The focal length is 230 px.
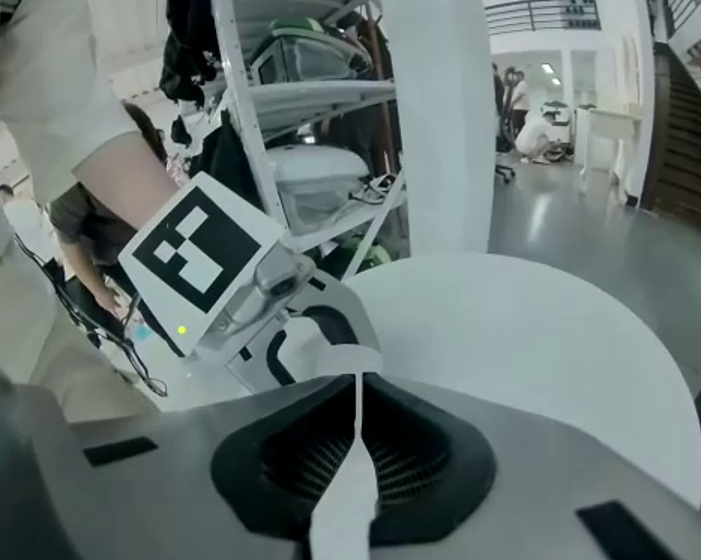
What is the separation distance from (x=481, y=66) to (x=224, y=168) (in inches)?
28.81

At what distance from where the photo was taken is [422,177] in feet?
2.16

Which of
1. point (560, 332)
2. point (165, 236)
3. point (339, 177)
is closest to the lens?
point (165, 236)

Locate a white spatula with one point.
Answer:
[345,509]

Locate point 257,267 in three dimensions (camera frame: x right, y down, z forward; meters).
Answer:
(-0.056, -0.007, 0.131)

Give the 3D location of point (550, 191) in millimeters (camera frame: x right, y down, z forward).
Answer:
(1974, -850, 1707)

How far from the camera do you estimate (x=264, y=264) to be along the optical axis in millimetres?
133

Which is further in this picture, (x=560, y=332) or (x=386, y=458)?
(x=560, y=332)

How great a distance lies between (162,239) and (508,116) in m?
2.88

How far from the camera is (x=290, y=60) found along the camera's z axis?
0.46 metres

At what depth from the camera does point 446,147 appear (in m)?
0.55

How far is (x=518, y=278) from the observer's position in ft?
1.00

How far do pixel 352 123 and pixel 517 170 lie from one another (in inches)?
84.52

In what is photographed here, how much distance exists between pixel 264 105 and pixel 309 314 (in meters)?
0.66

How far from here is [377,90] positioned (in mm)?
602

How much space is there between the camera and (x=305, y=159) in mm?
612

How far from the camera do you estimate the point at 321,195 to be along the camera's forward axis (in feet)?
2.24

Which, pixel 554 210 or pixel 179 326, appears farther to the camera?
pixel 554 210
